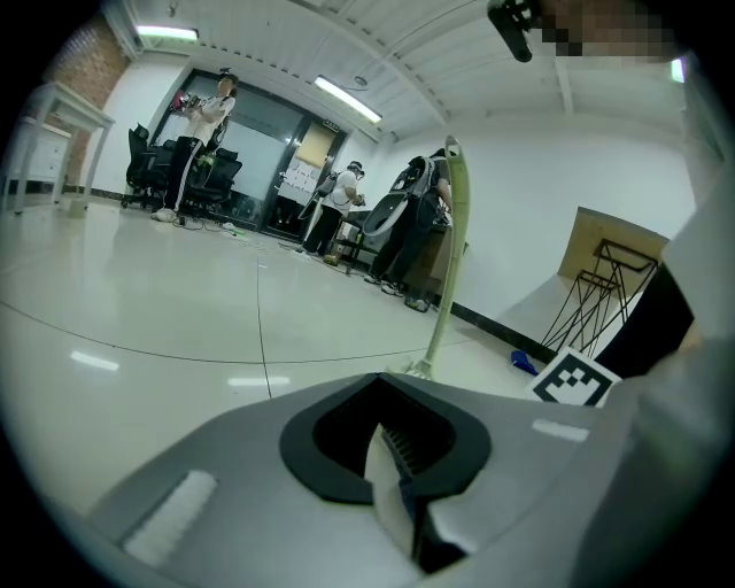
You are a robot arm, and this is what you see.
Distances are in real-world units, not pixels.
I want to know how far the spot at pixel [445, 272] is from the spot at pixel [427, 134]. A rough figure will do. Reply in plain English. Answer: The distance is about 2.6 m.
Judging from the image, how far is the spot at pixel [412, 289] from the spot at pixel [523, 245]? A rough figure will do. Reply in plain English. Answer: Somewhere around 1.1 m.
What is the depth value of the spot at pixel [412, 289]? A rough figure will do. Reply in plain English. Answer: Approximately 1.2 m.
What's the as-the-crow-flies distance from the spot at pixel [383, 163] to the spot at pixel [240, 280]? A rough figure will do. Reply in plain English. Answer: Best guess: 3.6 m.
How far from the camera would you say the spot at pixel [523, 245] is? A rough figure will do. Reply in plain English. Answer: Its depth is about 1.3 m.
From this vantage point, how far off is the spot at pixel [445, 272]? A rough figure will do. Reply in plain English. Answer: Maybe 1.6 m.
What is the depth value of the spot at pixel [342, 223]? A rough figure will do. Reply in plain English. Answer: Around 3.0 m.
